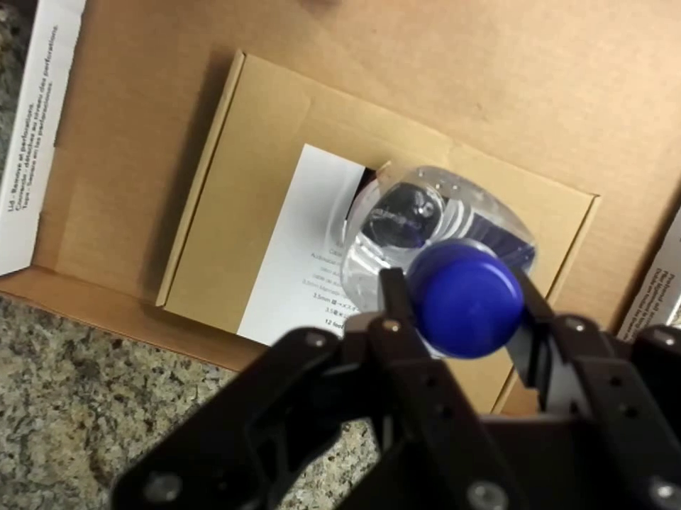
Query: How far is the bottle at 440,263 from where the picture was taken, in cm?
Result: 14.9 centimeters
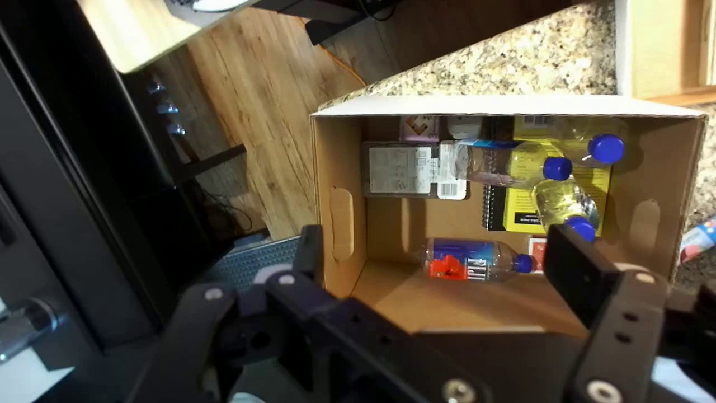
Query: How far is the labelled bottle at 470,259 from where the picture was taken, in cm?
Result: 67.8 centimeters
